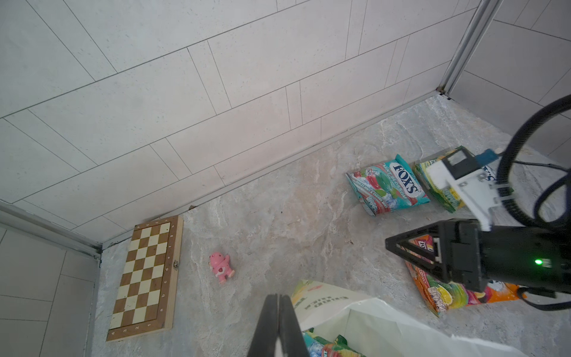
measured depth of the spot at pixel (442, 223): 23 centimeters
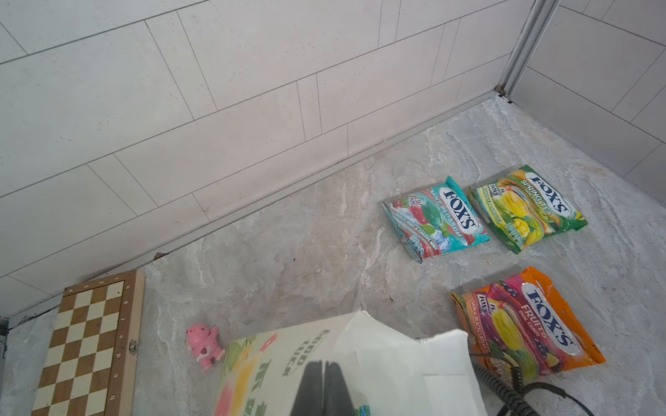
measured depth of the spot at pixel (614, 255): 48 centimeters
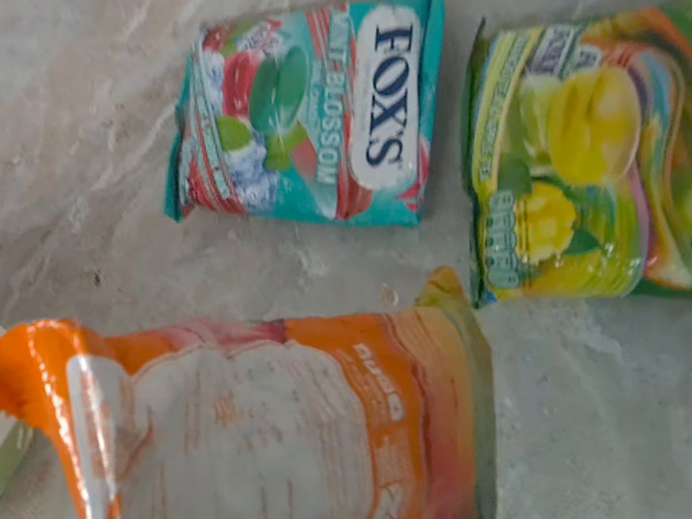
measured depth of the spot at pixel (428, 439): 14 centimeters
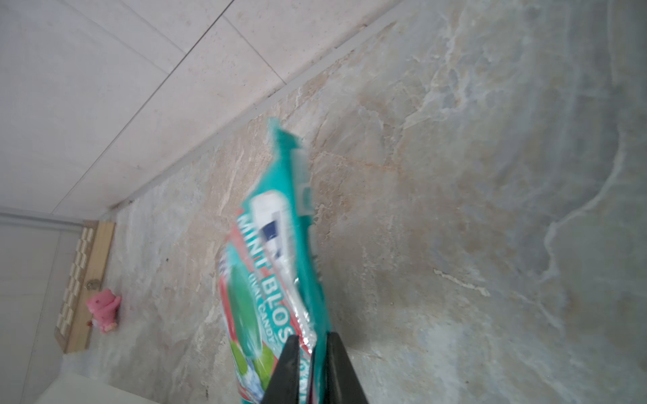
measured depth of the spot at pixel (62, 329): 47 centimeters
